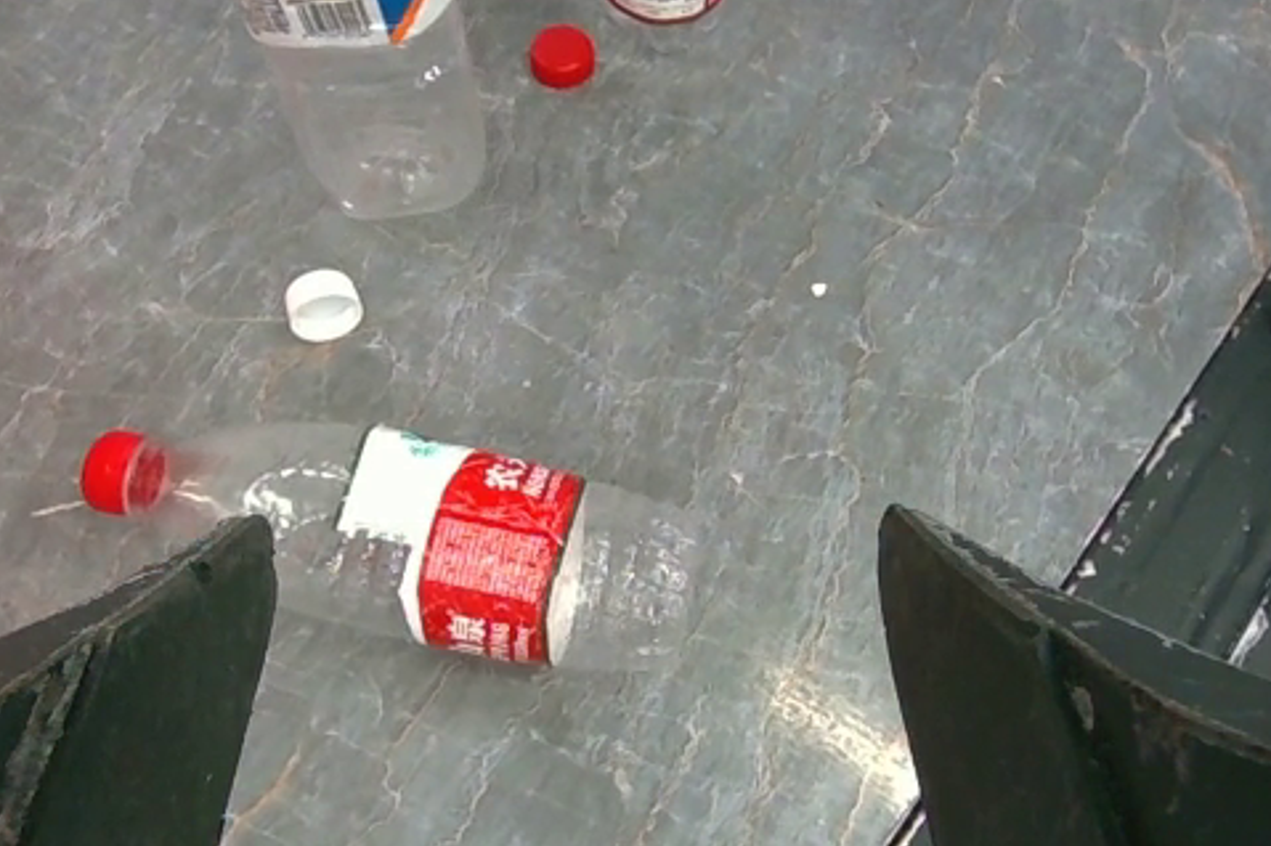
[request] Which way does the white cap at 322,306 slide in the picture if it's pulled away from the red cap at 563,54, left or right?
[reply] Left.
[request] To widen the gap between the red cap at 563,54 and the white cap at 322,306 by moving only the red cap at 563,54, should it be shoved right or left in the image?
[reply] Right.
